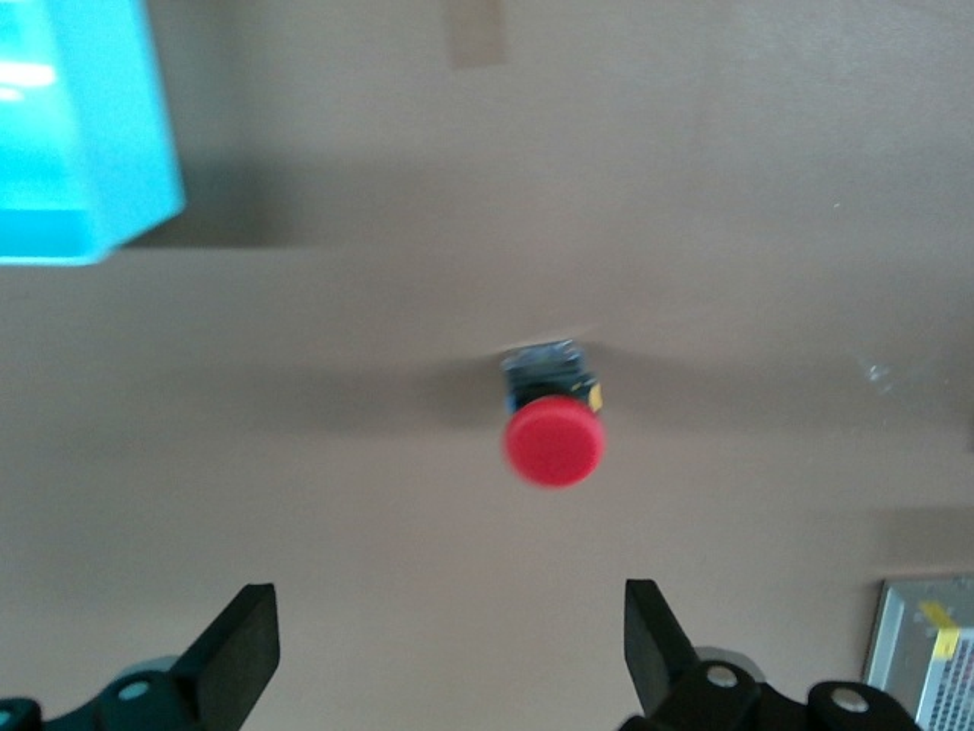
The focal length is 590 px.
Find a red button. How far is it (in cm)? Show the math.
Position in the image: (556, 434)
Edges: (512, 420), (596, 462)
Span in pixels = sqrt((596 - 512)^2 + (462 - 420)^2) = 94 px
True span ≈ 3.8 cm
Distance from the camera = focal length * true span / span in pixels = 590 * 3.8 / 94 = 23.9 cm
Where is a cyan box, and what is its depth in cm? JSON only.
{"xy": [89, 171], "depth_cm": 20.3}
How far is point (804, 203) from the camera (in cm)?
25.9
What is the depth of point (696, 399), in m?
0.300
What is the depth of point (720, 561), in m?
0.342
